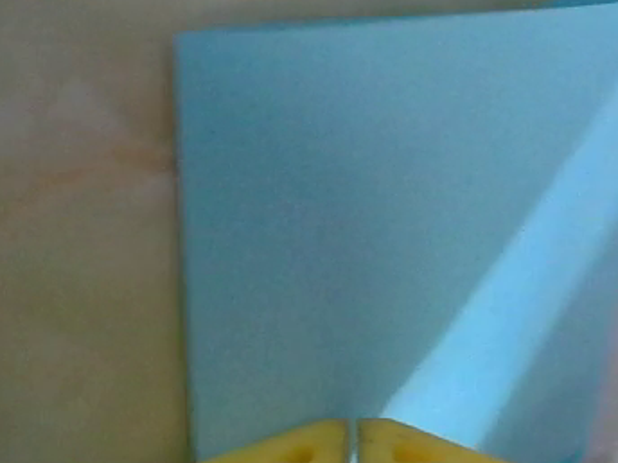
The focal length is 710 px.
Operator: From where the camera sits, does the spot at pixel (608, 386) lie nearer than the spot at pixel (141, 252)? Yes or no?
Robot: No.
Operator: From where the camera sits, does the spot at pixel (225, 266) lie nearer than the spot at pixel (491, 314)? Yes or no?
Robot: Yes.
Operator: From where the camera sits, does the spot at pixel (430, 178) lie nearer than the spot at pixel (545, 354)? Yes or no?
Robot: Yes.
Operator: Tell me the distance from the viewpoint to the spot at pixel (315, 327). Answer in mm.
Robot: 85
Operator: Can you estimate how far the spot at pixel (491, 314) is from the spot at pixel (225, 266) (mm)?
Robot: 53
